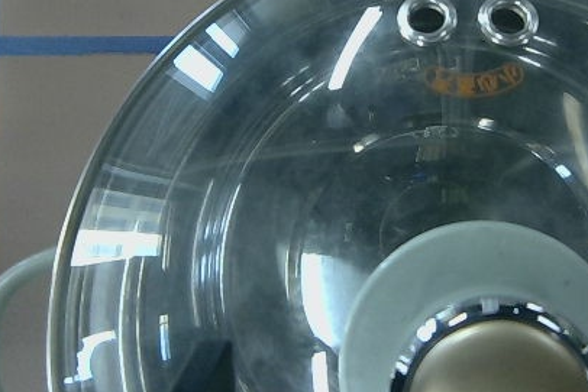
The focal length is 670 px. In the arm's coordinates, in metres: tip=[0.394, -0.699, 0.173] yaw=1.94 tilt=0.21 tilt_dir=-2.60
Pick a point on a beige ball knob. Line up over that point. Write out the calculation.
Beige ball knob: pixel (501, 386)
Spot straight below the gripper: (432, 351)
Offset right in the picture ≈ 0.013 m
Offset up in the picture ≈ 0.000 m
Picture right, in the arm's axes = (cos(yaw), sin(yaw)) = (cos(1.94), sin(1.94)) = (-0.361, 0.933)
Picture up, in the arm's axes = (-sin(yaw), cos(yaw)) = (-0.933, -0.361)
Move = offset right * picture right + offset up * picture up = 0.013 * (-0.361, 0.933) + 0.000 * (-0.933, -0.361) = (-0.005, 0.012) m
Target = tip + move = (0.394, -0.699) + (-0.005, 0.012) = (0.389, -0.687) m
Distance to move = sqrt((-0.005)^2 + 0.012^2) = 0.013 m
Lined up to begin with (within 0.02 m)? 0.013 < 0.02, so yes
